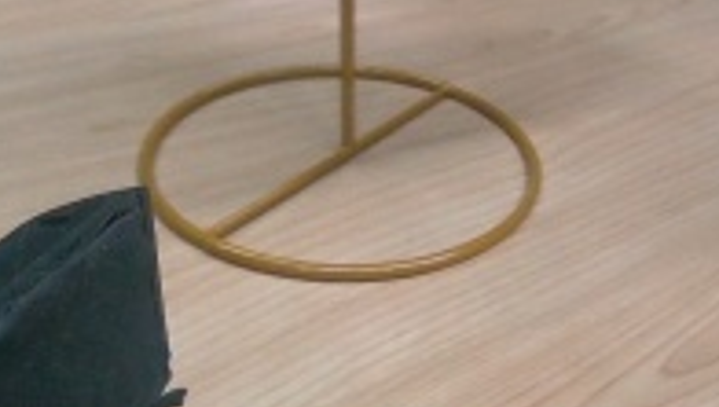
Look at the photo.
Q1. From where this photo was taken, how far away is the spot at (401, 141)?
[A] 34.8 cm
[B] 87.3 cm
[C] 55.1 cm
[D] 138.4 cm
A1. A

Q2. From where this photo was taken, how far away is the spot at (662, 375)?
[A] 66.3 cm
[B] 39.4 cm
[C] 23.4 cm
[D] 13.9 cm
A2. C

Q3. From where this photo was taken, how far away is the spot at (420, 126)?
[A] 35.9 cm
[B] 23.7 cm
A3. A

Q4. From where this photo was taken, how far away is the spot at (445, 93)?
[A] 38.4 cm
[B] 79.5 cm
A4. A

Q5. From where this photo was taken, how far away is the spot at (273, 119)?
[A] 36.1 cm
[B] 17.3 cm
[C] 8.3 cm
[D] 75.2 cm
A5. A

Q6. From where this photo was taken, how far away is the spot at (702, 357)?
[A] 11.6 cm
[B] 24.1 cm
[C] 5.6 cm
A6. B

